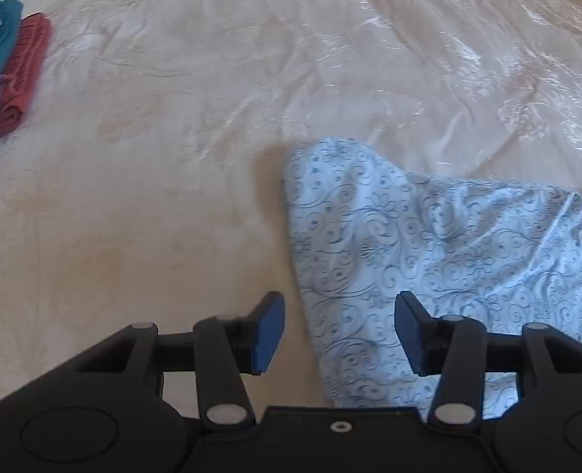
### what depth is point [246, 214] at
Use cm. Format: JSON
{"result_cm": 23.9}

### Camera-to-point [204, 297] range, in cm? Format: JSON
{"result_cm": 21.4}

### Judging from the image, how far is the cream bedspread at [339, 26] from point [449, 48], in cm? Format: JSON
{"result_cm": 11.7}

